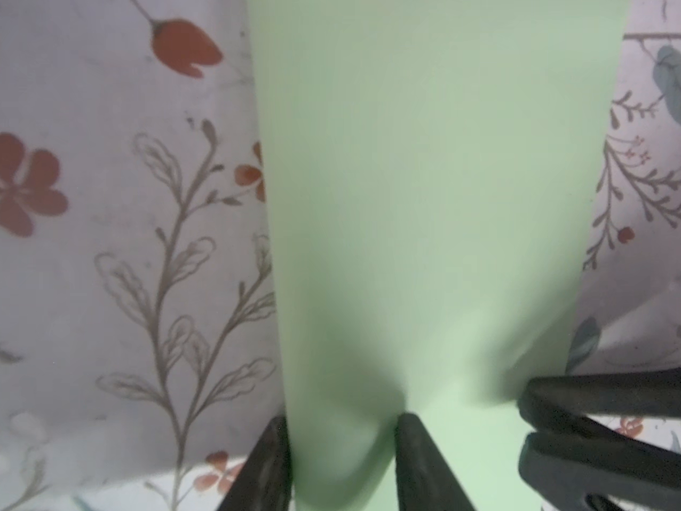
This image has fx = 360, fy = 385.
From the camera's viewpoint, the closer of the spot at (413, 324) and the spot at (47, 46) is the spot at (47, 46).
The spot at (61, 387) lies at roughly 8.2 cm from the camera.
The spot at (214, 276) lies at roughly 8.2 cm from the camera.
From the lens, the spot at (64, 128) is about 6.6 cm away.
The 3D distance between the spot at (47, 46) and the spot at (413, 324) comes to 9.3 cm.
